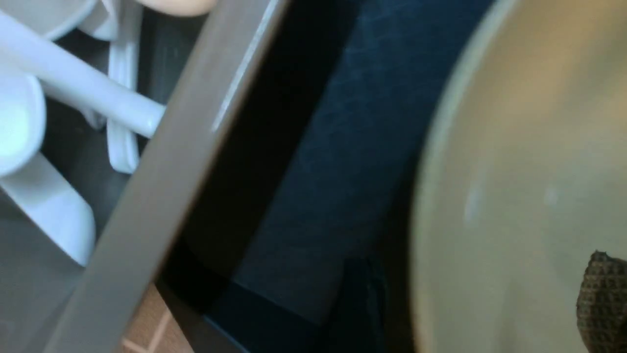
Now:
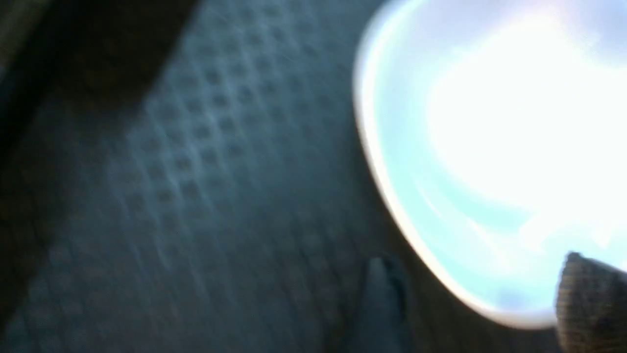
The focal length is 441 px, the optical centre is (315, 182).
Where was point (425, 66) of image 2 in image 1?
out of view
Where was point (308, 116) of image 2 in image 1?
out of view
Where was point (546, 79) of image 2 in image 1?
out of view
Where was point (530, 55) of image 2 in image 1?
out of view
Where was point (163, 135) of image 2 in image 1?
out of view
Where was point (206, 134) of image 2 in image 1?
out of view
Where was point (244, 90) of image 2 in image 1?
out of view
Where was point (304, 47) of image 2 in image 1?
out of view
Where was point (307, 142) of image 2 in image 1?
out of view
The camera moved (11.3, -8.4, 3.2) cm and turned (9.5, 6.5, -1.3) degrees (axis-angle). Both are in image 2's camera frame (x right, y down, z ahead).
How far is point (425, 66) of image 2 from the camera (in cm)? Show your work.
In image 1: out of view, so can't triangulate
Estimated depth ~ 17.2 cm
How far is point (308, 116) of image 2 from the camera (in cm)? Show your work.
In image 1: out of view, so can't triangulate
Estimated depth ~ 18.4 cm
